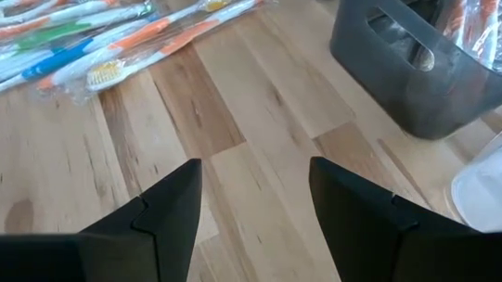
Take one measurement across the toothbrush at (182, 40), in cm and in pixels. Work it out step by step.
Physical span ≈ 17.3 cm
Edge pixels: (87, 85), (256, 6)
Span in the image = √((256 − 87)² + (85 − 6)²) = 187 px
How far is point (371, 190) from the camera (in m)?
0.076
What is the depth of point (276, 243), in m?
0.183
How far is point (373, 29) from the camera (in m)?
0.221
